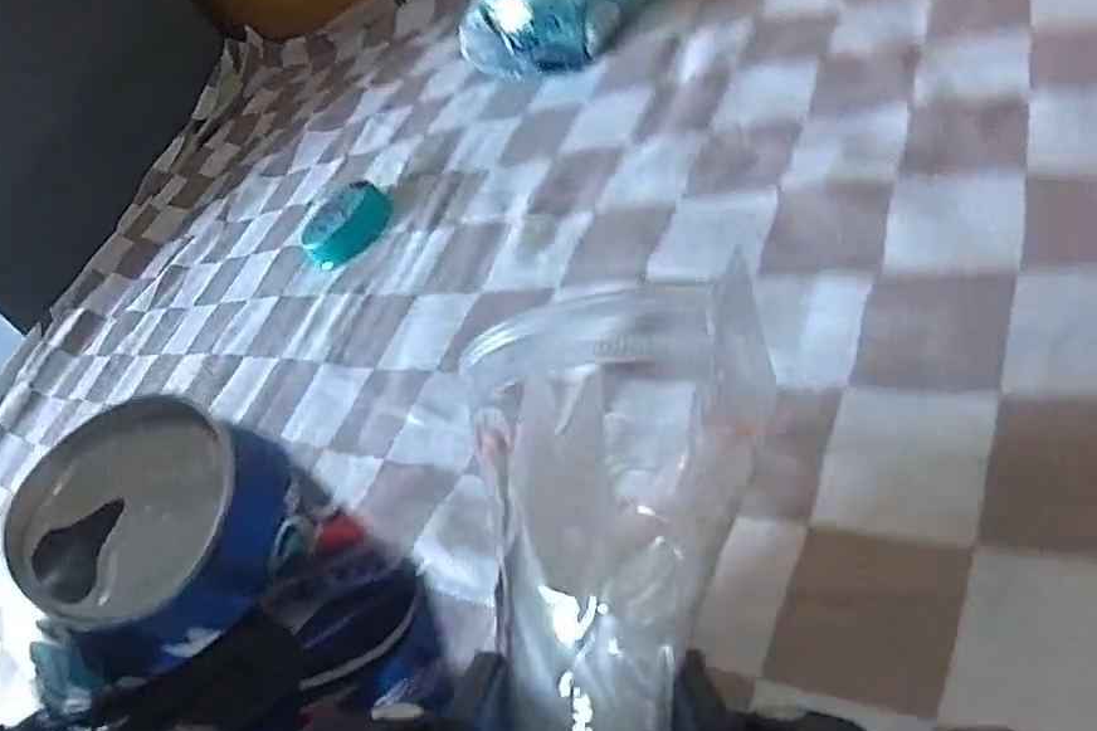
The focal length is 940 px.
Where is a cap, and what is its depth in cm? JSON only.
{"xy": [346, 225], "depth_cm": 43.1}
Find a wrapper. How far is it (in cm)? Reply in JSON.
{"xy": [551, 11], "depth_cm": 38.9}
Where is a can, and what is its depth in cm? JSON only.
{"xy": [161, 540], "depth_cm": 15.7}
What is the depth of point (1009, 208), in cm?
22.5
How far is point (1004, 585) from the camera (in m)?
0.170
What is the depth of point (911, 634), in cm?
17.5
